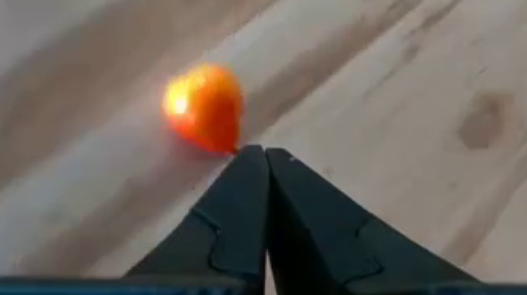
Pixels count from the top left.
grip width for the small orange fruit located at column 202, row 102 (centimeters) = 3
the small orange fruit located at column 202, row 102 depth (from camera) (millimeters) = 202
